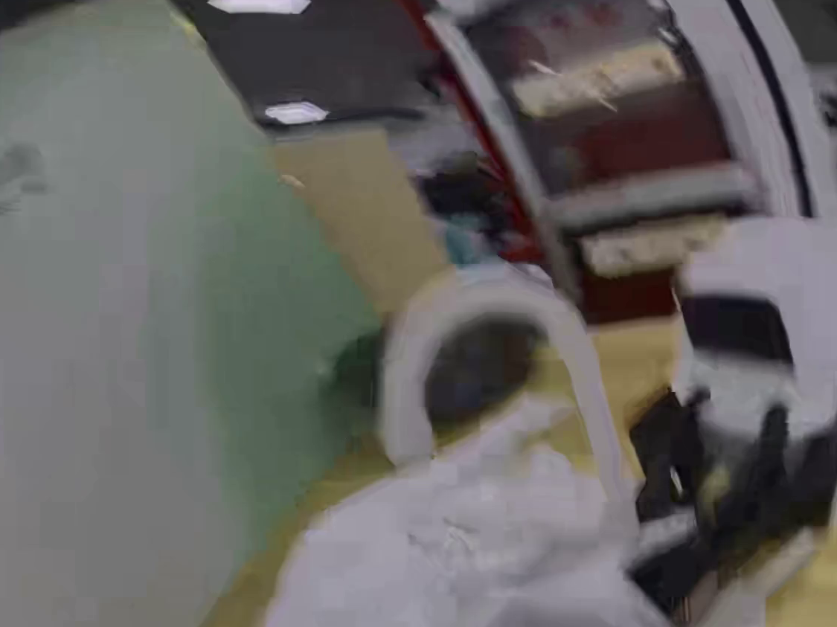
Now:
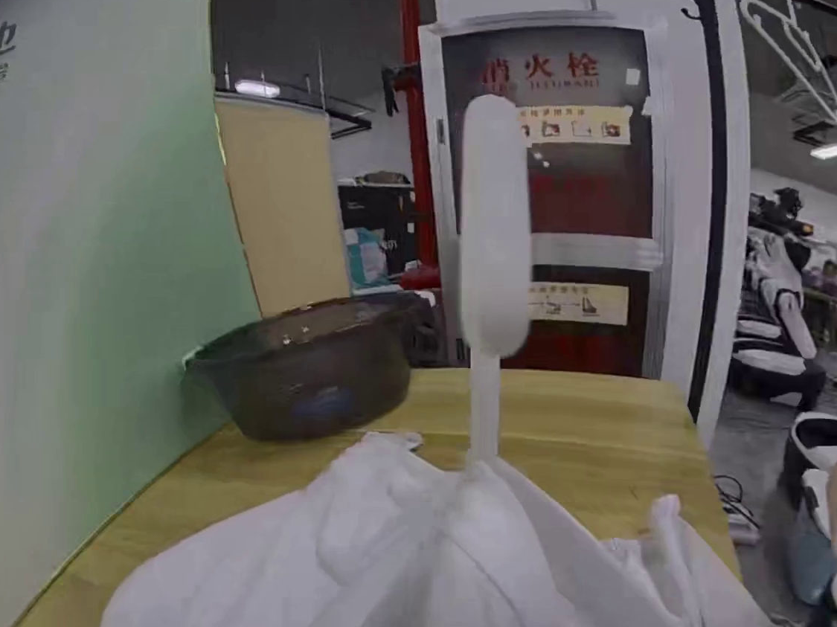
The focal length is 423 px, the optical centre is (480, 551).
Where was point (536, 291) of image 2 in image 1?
[640, 235]
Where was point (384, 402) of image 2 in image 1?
[515, 378]
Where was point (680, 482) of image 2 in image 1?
hidden
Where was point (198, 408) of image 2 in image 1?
[340, 412]
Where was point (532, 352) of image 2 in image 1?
[648, 299]
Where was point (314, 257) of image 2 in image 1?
[411, 244]
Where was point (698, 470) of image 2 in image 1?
hidden
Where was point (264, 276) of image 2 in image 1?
[370, 278]
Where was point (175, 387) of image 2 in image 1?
[314, 399]
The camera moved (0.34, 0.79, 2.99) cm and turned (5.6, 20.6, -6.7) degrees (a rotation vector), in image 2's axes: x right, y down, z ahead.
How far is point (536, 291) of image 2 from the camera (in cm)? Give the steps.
In image 1: (640, 235)
Lens distortion: too large to triangulate
Estimated depth ≈ 112.1 cm
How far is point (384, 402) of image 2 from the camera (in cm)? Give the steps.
In image 1: (515, 378)
Lens distortion: too large to triangulate
Estimated depth ≈ 58.2 cm
